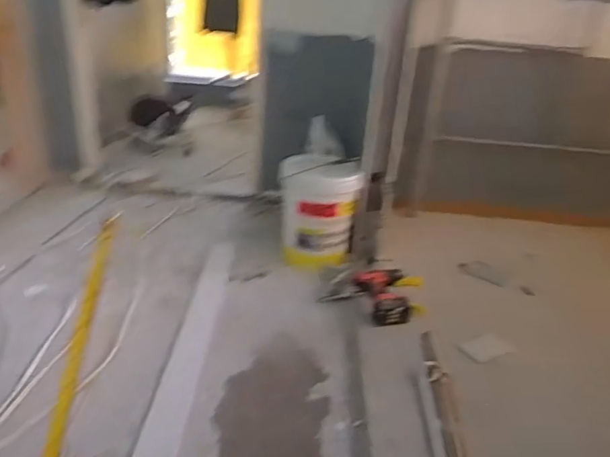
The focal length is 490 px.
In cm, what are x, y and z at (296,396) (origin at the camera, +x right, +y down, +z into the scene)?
(-2.3, 44.5, 129.8)

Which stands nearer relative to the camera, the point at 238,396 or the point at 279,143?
the point at 238,396

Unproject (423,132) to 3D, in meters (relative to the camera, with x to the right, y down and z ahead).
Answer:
(0.485, -0.395, 2.005)

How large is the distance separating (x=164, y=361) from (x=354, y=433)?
1.824ft

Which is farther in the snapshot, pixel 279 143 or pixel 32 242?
pixel 279 143

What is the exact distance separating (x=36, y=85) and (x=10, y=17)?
11.11 inches

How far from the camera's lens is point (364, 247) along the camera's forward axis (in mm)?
1870

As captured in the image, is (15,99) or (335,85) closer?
(335,85)

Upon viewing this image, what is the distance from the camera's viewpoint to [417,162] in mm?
2084

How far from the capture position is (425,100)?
75.19 inches

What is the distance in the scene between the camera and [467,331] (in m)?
1.477

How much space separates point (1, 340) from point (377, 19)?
60.85 inches

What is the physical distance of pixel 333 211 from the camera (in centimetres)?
179.0

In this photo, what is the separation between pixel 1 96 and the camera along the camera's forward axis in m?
2.124

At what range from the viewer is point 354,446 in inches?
43.78

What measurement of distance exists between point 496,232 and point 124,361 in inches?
61.50

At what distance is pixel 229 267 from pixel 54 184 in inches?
43.09

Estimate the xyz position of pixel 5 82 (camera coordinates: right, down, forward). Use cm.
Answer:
(-128.6, -62.6, 210.5)

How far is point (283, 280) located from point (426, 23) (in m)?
1.243

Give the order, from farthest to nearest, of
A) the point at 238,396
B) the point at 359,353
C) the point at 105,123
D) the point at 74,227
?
1. the point at 105,123
2. the point at 74,227
3. the point at 359,353
4. the point at 238,396

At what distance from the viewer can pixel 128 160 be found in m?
2.763

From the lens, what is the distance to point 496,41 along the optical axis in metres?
2.076

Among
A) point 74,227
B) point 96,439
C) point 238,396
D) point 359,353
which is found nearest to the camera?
point 96,439
